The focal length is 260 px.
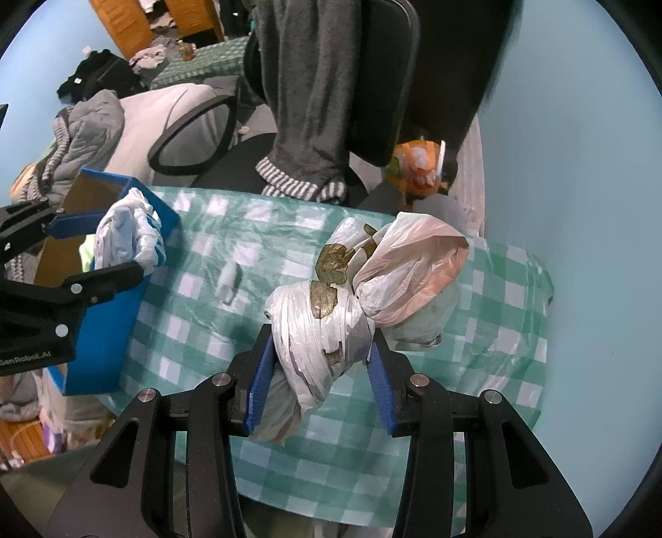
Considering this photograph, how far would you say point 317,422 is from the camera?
242 millimetres

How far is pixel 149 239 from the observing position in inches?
5.16

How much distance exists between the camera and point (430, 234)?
10.3cm

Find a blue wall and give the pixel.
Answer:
(579,165)

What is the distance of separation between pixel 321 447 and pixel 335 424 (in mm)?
33

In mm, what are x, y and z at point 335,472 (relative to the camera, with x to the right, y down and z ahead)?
(18, 231, 220)

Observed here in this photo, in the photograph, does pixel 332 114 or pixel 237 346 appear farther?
pixel 332 114

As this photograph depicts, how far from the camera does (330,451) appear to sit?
22.9cm

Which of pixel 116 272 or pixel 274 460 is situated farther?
pixel 274 460

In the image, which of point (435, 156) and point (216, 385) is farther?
point (435, 156)

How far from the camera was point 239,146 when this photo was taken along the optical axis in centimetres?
66.0

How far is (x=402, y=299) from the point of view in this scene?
10.2 cm

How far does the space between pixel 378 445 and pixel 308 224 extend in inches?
10.70

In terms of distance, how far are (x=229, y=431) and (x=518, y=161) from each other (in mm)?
636

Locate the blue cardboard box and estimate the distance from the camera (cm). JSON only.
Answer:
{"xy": [108, 331], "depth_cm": 24.9}

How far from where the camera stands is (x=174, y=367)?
10.85 inches

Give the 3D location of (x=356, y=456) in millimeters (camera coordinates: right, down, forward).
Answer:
(39, 208, 224)

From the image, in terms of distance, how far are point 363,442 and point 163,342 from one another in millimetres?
279

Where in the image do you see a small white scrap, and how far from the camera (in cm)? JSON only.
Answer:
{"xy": [229, 285], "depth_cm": 28.6}

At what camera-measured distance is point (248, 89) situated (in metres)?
1.243
